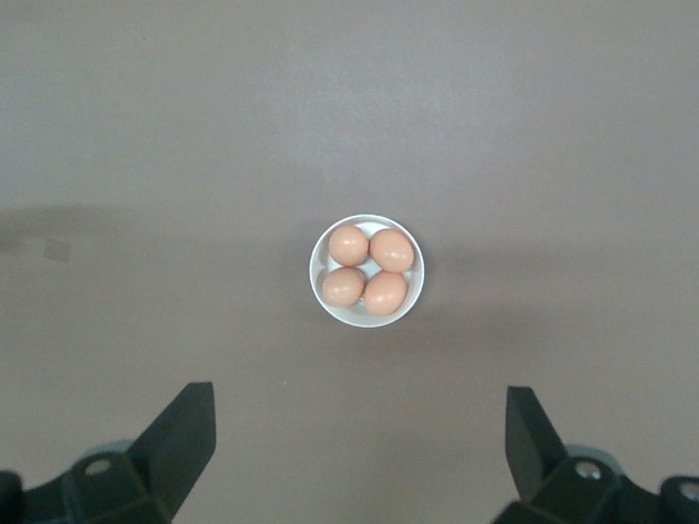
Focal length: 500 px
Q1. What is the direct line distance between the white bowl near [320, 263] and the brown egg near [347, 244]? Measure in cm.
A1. 4.6 cm

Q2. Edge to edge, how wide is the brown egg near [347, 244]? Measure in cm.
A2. 4.1 cm

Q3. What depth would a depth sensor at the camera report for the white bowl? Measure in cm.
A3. 53.4 cm

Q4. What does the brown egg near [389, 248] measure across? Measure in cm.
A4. 4.9 cm

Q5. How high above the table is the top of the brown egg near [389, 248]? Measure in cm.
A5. 5.0 cm

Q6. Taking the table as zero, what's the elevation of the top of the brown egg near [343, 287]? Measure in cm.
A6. 4.7 cm

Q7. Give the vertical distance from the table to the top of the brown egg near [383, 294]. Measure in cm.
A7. 5.0 cm

